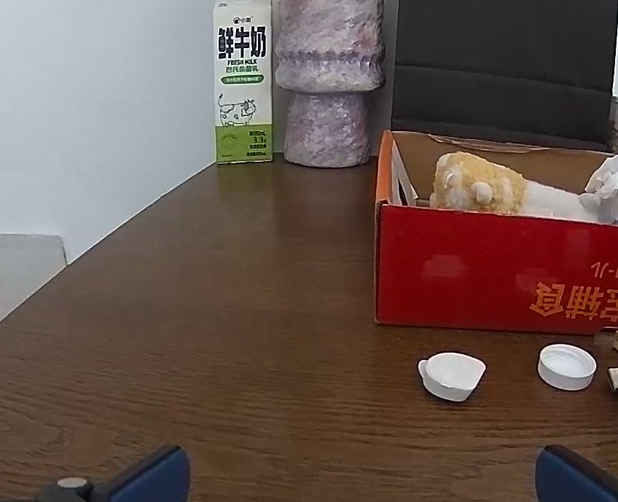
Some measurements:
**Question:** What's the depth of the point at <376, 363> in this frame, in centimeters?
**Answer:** 27.1cm

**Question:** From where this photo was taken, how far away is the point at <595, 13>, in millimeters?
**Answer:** 514mm

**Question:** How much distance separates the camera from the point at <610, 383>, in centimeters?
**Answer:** 24.3cm

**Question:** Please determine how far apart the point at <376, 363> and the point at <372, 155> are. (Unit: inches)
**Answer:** 18.4in

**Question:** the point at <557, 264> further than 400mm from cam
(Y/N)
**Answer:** N

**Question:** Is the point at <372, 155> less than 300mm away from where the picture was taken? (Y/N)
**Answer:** N

